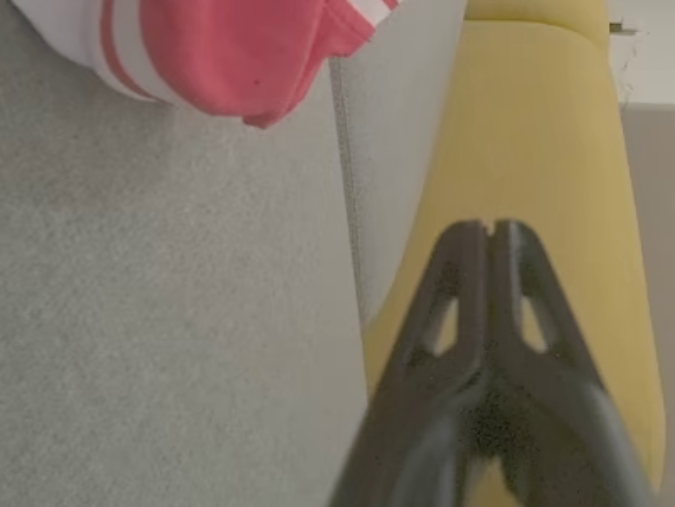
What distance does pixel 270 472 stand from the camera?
0.400 metres

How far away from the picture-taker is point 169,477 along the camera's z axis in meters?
0.302

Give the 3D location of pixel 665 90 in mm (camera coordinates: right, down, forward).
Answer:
(870, -432, 2064)

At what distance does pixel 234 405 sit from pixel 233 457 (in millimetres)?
22

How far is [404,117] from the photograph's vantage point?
843 millimetres

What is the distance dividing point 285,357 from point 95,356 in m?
0.160

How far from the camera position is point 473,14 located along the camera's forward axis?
178.5 cm

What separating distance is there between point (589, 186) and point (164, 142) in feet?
3.361

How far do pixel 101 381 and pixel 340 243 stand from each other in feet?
0.924

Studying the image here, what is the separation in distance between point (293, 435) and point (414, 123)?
53.6 centimetres

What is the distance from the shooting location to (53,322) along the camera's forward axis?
0.234m

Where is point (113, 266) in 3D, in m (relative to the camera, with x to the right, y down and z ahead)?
(-0.064, 0.003, 0.257)

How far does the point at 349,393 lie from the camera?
0.540 metres

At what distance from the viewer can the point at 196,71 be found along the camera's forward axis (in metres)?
0.197

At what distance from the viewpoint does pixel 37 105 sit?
217 millimetres

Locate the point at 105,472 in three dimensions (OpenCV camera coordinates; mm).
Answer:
(-67, 64, 266)

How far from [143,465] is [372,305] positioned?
0.616m

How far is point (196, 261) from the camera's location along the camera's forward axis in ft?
1.008
